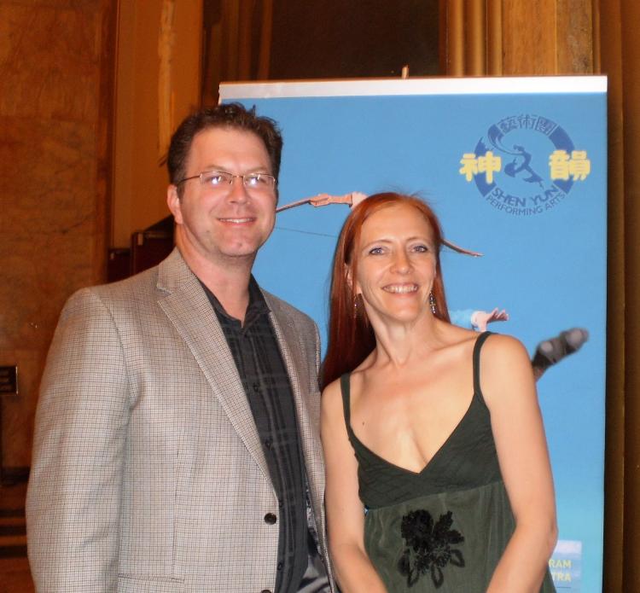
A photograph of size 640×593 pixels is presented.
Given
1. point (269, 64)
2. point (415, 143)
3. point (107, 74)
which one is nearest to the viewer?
point (415, 143)

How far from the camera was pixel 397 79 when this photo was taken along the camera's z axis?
278 centimetres

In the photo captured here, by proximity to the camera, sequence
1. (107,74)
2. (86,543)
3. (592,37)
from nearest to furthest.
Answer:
(86,543) < (592,37) < (107,74)

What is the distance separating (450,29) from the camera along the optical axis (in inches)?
151

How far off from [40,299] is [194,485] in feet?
23.0

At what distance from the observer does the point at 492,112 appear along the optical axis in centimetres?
274

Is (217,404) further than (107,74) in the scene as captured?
No

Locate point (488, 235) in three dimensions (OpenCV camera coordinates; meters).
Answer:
(0.56, -0.21, 2.75)

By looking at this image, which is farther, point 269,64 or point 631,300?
point 269,64

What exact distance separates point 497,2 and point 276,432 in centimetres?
227

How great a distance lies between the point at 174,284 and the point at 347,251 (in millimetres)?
527

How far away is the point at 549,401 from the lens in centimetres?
266

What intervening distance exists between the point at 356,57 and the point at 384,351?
268cm

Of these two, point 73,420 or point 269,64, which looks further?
point 269,64

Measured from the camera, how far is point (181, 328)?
2.12 m

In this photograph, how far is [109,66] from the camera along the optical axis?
8.71 meters

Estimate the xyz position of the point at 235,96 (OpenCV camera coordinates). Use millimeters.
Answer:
(-296, -695, 2855)

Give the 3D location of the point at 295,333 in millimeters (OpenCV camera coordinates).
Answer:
(-73, 111, 2475)

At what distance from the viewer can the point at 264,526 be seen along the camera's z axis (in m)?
2.04

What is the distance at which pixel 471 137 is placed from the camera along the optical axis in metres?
2.76

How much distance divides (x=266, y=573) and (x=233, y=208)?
955 mm

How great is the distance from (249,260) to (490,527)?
3.15 ft

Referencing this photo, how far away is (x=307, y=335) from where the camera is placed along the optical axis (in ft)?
8.36
